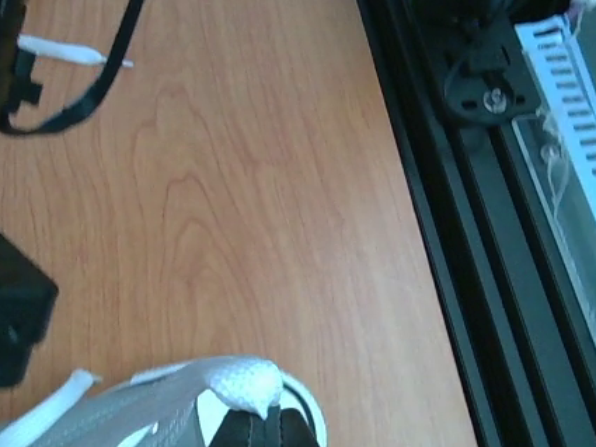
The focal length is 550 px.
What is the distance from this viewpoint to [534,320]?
1.067 ft

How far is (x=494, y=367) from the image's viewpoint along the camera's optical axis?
314 millimetres

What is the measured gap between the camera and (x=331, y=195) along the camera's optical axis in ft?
1.099

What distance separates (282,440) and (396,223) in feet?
0.872

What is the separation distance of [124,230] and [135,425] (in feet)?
0.399

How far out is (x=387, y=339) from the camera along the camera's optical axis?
30.7cm

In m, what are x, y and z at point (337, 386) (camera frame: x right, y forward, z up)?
(0.021, 0.293, -0.087)

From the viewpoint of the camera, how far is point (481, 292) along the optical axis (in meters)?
0.327

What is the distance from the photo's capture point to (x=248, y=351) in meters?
0.292

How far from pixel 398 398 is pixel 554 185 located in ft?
0.571

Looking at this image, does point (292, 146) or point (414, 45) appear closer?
point (292, 146)

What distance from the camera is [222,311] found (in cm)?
29.7

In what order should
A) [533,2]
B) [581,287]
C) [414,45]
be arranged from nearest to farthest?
1. [581,287]
2. [414,45]
3. [533,2]

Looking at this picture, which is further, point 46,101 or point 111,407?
point 46,101

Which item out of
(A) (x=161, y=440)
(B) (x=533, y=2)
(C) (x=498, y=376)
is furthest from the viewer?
(B) (x=533, y=2)

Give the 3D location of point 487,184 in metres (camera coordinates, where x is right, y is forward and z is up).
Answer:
(0.119, 0.354, 0.024)

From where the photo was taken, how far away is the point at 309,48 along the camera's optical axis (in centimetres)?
37.3

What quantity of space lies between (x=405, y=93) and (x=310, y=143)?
0.265 ft

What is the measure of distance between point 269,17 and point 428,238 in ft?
0.600

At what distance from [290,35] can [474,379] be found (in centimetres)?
24.7

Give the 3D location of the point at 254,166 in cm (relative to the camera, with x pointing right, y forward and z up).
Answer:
(-2.7, 33.4, 3.5)

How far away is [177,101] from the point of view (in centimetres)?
34.1
